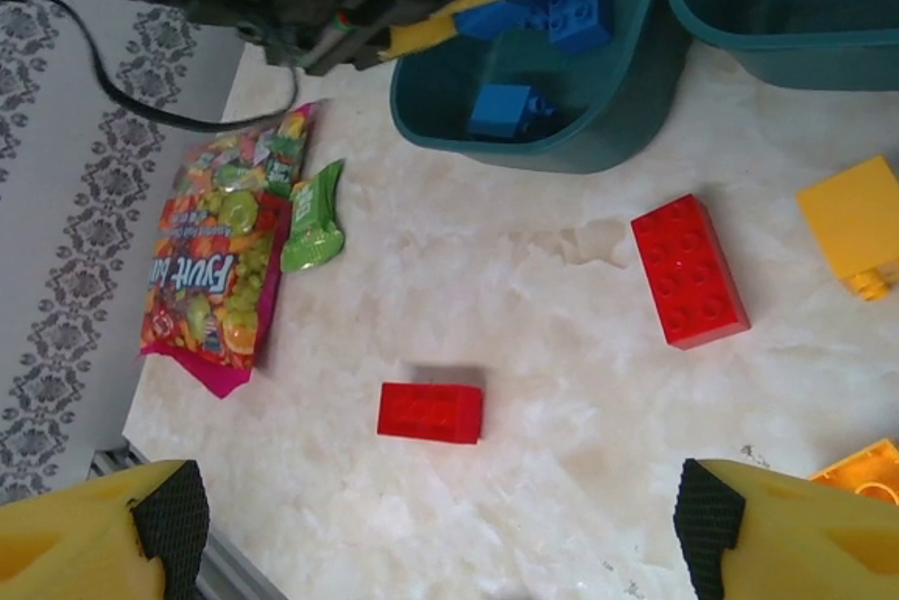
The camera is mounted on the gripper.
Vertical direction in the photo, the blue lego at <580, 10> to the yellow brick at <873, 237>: down.
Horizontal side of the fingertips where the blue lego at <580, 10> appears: right
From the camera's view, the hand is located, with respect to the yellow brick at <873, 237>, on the left.
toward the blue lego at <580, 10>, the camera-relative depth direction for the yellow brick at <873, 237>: farther
